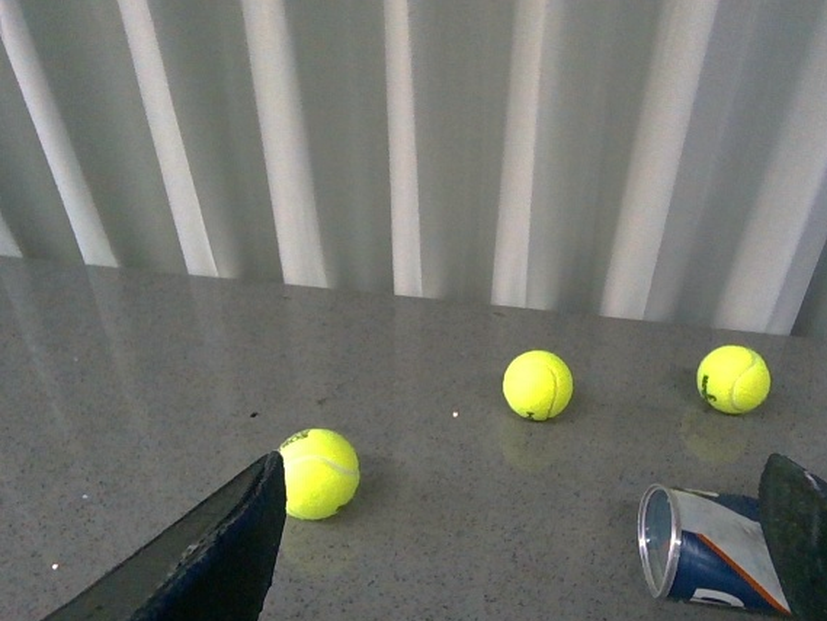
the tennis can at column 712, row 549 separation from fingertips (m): 0.326
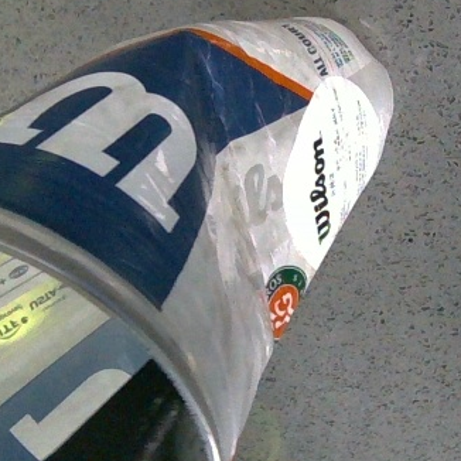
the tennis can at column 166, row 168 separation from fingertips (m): 0.045
